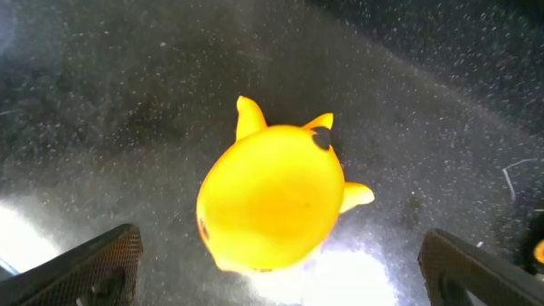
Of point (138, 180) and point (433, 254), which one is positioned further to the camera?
point (138, 180)

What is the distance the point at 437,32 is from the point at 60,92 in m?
0.326

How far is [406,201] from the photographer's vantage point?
9.06 inches

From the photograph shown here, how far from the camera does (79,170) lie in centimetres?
25.7

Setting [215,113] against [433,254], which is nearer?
[433,254]

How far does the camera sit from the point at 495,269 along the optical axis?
0.070 meters

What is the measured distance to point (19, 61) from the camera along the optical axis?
265 millimetres

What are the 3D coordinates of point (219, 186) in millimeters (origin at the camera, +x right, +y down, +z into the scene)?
(-20, 13, 112)

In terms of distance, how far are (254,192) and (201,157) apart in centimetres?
15.2

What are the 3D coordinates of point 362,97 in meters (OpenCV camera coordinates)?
(0.072, -0.044, 0.235)

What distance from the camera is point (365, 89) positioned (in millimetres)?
235

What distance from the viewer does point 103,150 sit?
0.255 m

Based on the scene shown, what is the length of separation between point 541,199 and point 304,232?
0.716 ft

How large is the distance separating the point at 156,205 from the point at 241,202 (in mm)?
171

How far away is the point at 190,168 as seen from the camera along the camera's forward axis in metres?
0.248

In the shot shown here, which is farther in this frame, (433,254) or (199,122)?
(199,122)

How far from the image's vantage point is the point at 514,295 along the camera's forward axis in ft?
0.207

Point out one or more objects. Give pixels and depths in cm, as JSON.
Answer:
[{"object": "round yellow toy", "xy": [269, 192], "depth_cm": 10.5}]
